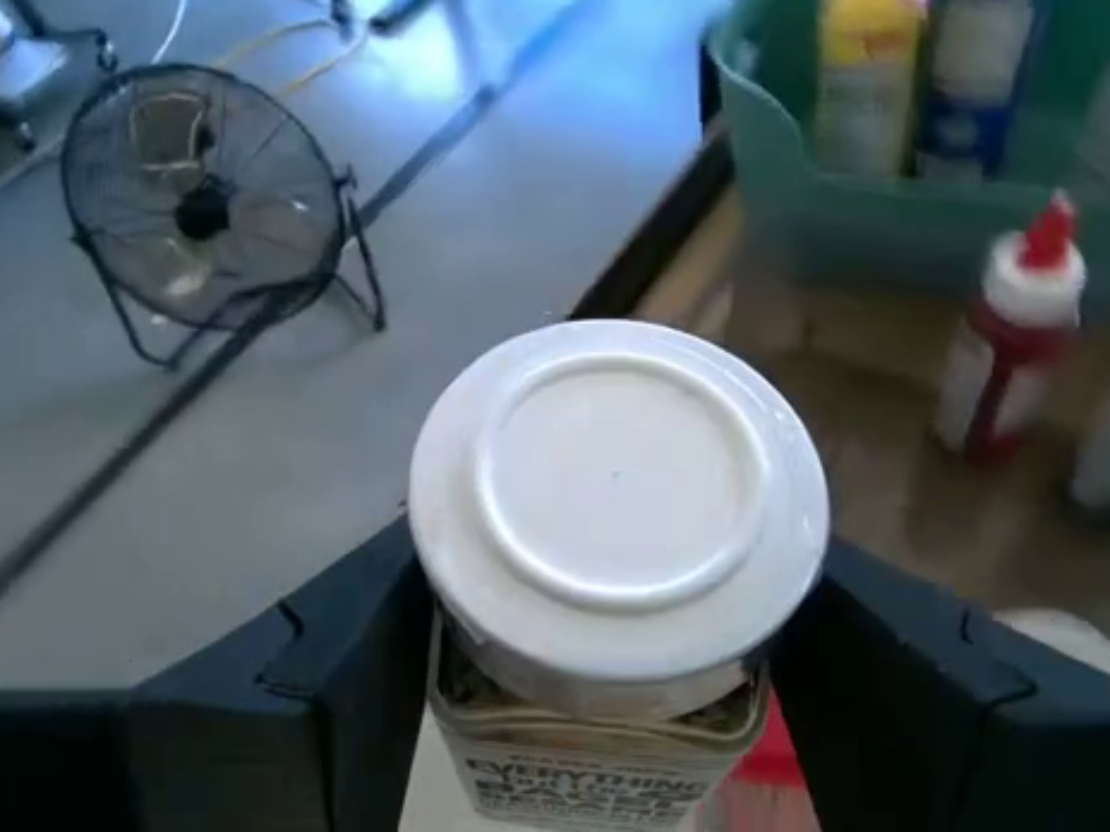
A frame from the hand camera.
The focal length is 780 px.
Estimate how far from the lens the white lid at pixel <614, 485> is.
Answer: 81 mm
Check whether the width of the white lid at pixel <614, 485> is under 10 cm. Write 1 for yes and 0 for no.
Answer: 1
